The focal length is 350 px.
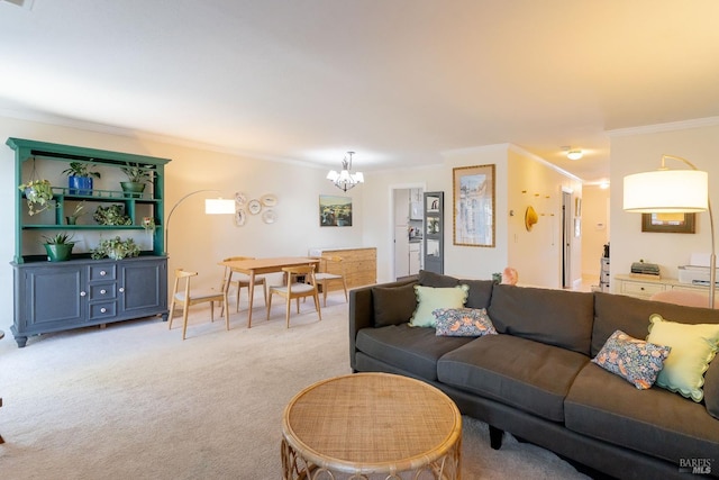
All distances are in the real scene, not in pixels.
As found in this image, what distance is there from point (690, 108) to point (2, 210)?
7192 mm

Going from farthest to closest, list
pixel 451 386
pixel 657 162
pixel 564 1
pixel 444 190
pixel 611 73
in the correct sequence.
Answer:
pixel 444 190 > pixel 657 162 > pixel 611 73 > pixel 451 386 > pixel 564 1

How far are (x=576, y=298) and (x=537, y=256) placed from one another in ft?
12.6

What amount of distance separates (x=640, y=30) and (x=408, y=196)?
634 cm

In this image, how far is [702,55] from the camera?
2.41 metres

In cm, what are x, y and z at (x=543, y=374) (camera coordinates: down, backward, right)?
(73, -192, 100)

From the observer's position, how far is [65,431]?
7.09ft

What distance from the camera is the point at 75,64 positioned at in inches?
104

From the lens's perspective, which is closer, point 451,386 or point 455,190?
point 451,386

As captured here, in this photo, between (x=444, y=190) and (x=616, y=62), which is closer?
(x=616, y=62)

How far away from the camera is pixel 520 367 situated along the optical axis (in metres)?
2.01

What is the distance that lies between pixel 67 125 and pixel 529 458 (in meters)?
5.50

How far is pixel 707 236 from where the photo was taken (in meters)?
3.82

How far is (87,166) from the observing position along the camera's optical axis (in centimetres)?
427

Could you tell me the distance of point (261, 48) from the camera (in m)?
2.35

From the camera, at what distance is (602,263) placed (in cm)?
565

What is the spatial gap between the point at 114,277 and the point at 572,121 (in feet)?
18.1

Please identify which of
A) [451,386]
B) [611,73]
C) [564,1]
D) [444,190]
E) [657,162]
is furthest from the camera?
[444,190]

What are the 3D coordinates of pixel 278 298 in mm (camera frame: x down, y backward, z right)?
(977, -5883, -1363)

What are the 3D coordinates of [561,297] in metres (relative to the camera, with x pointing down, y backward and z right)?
(0.41, -2.50, 1.44)

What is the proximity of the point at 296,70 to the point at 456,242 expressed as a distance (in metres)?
3.78

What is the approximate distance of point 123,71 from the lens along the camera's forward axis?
9.01 feet

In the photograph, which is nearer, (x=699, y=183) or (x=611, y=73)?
(x=699, y=183)
